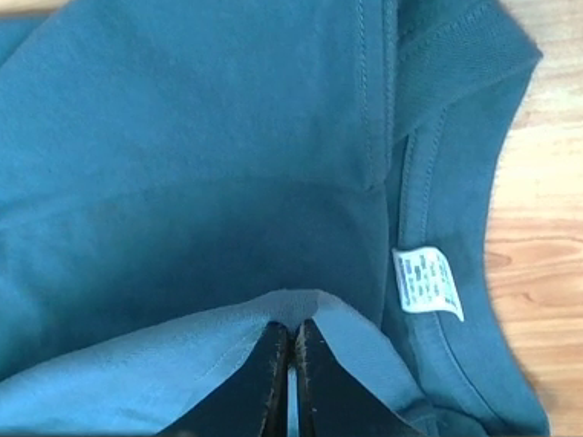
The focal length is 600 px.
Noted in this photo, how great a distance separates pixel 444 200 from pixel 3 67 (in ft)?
0.520

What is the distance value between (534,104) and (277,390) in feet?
0.472

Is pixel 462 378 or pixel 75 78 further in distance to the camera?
pixel 462 378

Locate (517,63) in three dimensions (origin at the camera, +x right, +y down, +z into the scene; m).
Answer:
(0.067, -0.046, 0.178)

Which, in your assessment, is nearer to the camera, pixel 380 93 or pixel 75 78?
pixel 380 93

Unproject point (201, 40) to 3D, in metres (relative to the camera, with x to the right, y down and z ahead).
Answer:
(-0.028, -0.056, 0.190)

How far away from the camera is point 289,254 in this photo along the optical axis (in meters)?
0.231

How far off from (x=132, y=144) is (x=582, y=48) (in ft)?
0.498

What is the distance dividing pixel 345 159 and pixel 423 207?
3.6 centimetres

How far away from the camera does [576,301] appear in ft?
0.741

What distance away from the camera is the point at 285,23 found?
0.179 metres

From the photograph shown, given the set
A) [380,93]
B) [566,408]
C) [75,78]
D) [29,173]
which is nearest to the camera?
[380,93]

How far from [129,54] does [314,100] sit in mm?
62

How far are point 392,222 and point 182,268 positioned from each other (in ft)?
0.285

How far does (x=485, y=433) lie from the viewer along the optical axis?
0.251 m

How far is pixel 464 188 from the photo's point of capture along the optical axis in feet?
0.686

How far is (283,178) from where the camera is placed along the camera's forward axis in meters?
0.214

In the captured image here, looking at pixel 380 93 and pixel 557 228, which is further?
pixel 557 228

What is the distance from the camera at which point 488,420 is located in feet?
0.816

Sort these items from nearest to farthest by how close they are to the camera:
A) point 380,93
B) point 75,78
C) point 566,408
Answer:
1. point 380,93
2. point 75,78
3. point 566,408

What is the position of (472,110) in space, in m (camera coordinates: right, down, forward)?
(0.059, -0.035, 0.195)

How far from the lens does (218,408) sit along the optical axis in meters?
0.086

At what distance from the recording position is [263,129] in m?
0.203
